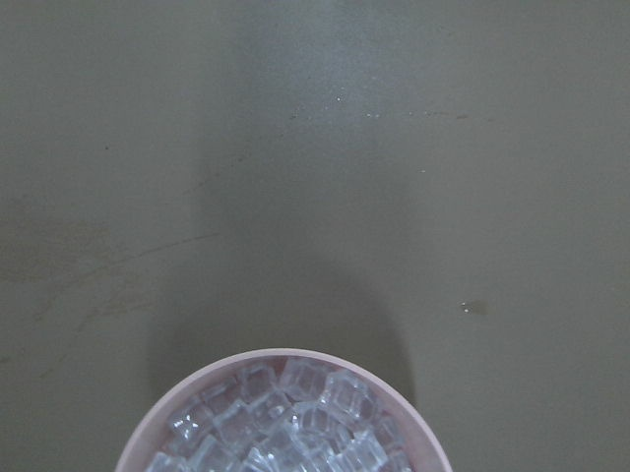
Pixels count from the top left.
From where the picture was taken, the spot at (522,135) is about 369 millimetres away.
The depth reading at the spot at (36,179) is 373 millimetres.
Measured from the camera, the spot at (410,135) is 371 millimetres away.
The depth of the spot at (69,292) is 363 millimetres.
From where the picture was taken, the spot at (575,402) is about 346 millimetres away.
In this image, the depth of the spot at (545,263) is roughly 358 millimetres.
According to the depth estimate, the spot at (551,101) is 371 millimetres from the camera.
